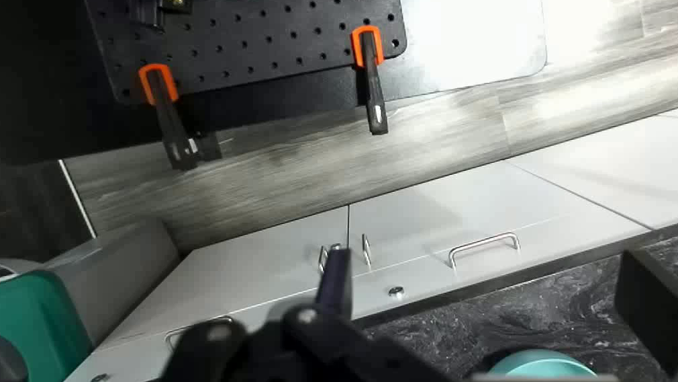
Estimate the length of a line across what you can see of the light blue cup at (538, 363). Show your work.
Actual span ≈ 10.1 cm
Endpoints: (496, 363), (582, 363)
Span in pixels = 582 - 496 = 86 px
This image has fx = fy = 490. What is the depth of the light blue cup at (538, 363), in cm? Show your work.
Distance from the camera = focal length · actual span / span in pixels = 490 · 10.1 / 86 = 57.5 cm
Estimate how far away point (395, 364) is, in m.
0.091
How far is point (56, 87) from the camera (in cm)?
50.4
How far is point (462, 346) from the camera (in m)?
0.639
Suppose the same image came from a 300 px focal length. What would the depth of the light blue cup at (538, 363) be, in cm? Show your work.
Distance from the camera = focal length · actual span / span in pixels = 300 · 10.1 / 86 = 35.2 cm
